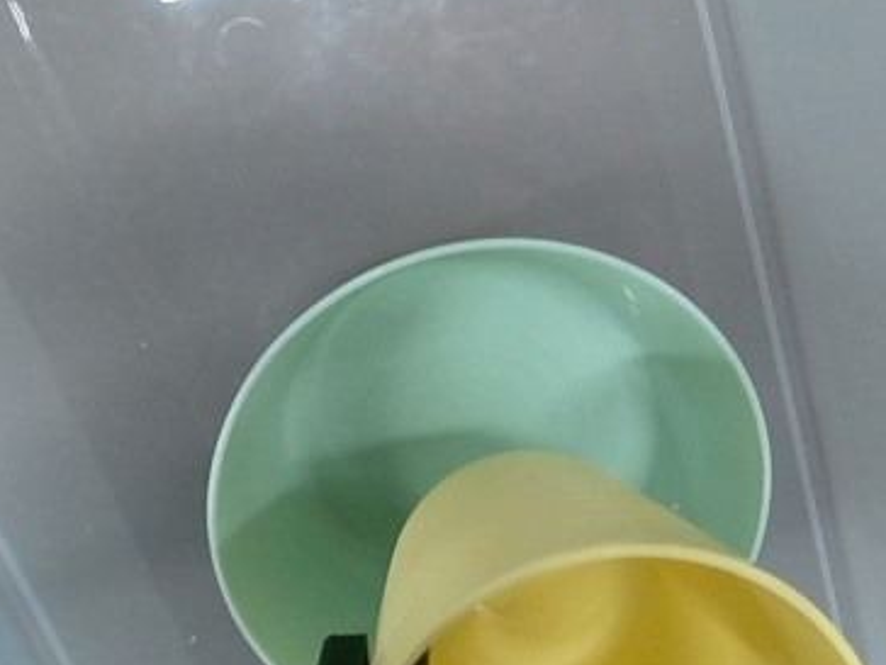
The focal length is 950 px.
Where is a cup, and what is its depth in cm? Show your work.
Position in the image: (461, 354)
Edges: (206, 519), (738, 358)
Span in the image = √((738 - 206)² + (519 - 358)²) = 556 px
Physical span ≈ 12.4 cm
Distance from the camera = focal length × physical span / span in the image = 950 × 12.4 / 556 = 21.2 cm
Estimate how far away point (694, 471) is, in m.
0.232
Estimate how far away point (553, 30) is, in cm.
21.4
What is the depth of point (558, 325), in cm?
23.2
